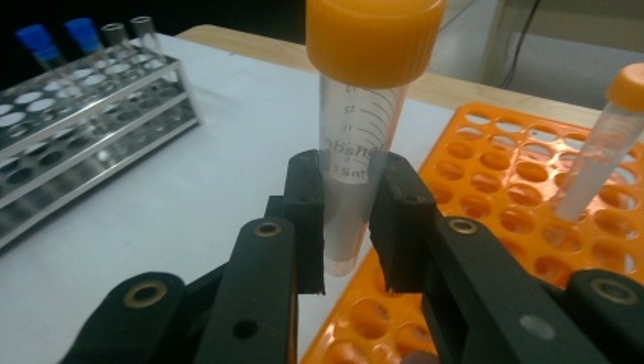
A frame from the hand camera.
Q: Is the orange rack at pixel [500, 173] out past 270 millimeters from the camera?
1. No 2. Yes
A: 1
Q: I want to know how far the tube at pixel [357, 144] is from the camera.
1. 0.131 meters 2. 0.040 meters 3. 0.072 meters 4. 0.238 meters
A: 3
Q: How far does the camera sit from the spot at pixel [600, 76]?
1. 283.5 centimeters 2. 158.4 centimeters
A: 2
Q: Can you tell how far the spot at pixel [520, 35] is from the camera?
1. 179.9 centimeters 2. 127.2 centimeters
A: 2
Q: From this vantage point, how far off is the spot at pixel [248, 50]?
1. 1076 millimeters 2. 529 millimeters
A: 2
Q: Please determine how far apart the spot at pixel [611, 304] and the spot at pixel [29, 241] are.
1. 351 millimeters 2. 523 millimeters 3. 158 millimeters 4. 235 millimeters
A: 1
